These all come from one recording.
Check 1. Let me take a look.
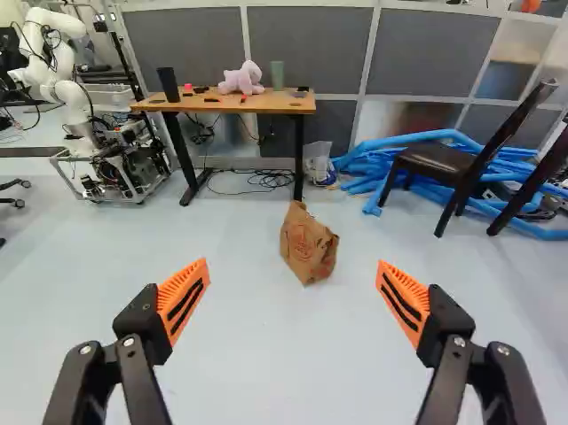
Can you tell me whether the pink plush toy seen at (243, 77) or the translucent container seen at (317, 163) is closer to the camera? pink plush toy
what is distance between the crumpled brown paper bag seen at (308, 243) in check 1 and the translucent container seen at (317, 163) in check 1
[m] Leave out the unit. 0.9
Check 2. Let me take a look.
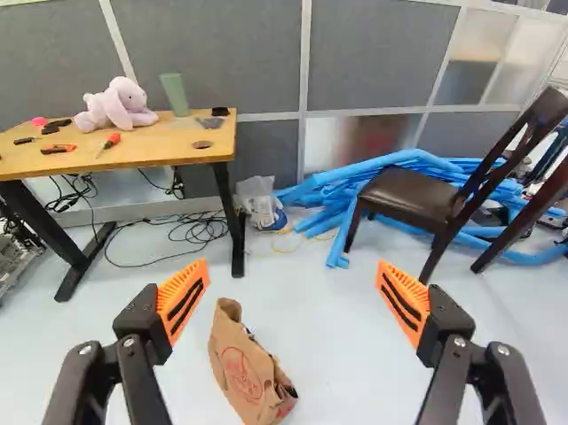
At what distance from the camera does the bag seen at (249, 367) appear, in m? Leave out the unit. 0.6
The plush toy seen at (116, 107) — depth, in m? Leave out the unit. 0.8
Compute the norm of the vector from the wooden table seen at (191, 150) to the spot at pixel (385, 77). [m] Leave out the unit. 1.2
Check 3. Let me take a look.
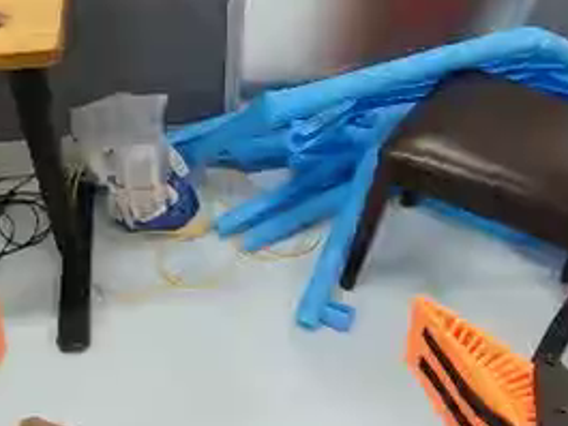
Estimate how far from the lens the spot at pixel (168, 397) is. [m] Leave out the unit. 1.0
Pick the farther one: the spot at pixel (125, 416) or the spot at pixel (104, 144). spot at pixel (104, 144)
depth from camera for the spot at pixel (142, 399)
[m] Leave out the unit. 1.0
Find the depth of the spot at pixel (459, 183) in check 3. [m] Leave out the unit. 1.0
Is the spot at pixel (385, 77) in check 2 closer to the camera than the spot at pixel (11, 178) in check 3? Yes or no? Yes
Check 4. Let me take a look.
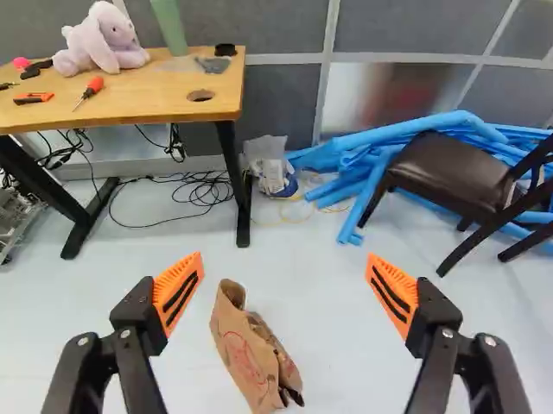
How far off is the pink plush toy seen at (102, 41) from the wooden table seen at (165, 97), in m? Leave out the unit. 0.3
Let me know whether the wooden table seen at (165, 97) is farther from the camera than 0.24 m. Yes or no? Yes
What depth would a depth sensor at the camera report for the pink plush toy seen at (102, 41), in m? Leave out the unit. 0.6
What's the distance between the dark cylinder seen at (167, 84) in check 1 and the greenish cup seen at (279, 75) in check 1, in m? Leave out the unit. 0.7
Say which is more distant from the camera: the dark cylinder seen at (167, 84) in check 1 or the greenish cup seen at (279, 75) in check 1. greenish cup
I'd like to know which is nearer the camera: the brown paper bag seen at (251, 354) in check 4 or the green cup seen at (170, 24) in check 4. brown paper bag
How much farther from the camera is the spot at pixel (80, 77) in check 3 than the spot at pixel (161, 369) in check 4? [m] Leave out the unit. 0.5
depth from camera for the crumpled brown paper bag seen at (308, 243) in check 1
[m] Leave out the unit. 1.1
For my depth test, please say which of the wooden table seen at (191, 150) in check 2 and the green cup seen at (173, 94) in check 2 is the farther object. green cup
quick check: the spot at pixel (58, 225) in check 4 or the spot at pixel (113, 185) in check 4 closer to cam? spot at pixel (58, 225) in check 4
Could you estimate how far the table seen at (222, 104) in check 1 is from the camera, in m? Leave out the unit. 1.2
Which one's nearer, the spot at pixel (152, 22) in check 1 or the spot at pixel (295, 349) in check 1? spot at pixel (295, 349) in check 1
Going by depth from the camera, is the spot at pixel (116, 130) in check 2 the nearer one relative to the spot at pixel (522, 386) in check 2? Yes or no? No
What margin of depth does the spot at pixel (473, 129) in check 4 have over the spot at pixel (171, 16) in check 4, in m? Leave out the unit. 0.4
